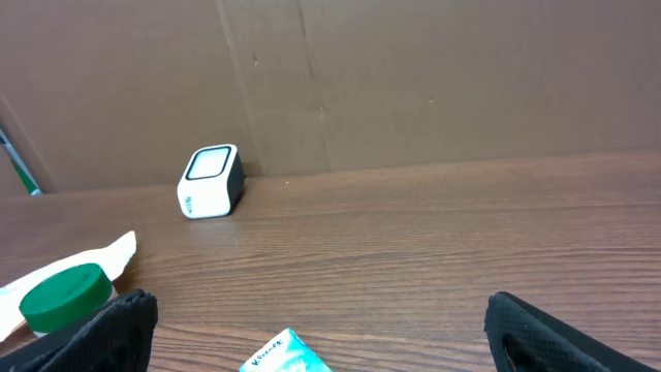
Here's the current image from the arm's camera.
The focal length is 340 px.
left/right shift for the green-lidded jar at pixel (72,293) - 229 mm left.
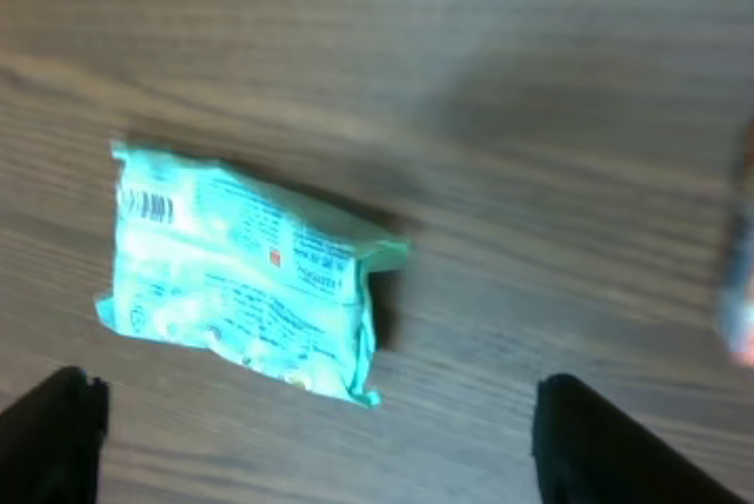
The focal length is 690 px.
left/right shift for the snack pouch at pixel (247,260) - 32 mm left.
